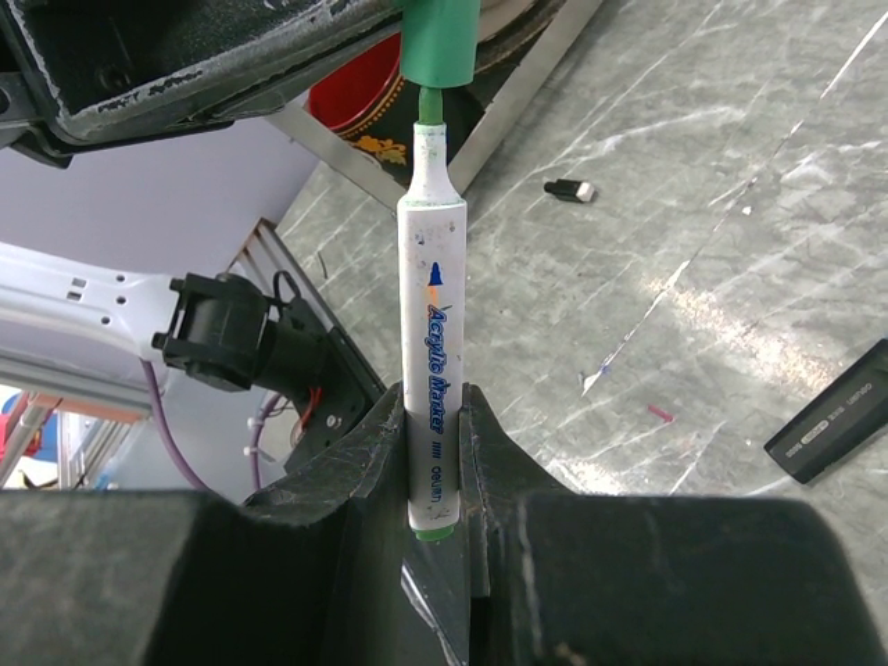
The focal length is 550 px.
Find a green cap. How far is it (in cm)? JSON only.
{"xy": [443, 42], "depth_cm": 8.7}
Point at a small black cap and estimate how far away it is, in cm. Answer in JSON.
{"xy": [569, 190], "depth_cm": 39.8}
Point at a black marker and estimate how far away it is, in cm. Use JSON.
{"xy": [833, 415], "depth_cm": 24.7}
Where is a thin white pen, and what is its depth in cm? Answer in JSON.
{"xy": [434, 318], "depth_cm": 11.2}
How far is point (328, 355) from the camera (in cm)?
52.1
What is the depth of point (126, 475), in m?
0.75
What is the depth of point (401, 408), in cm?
12.2
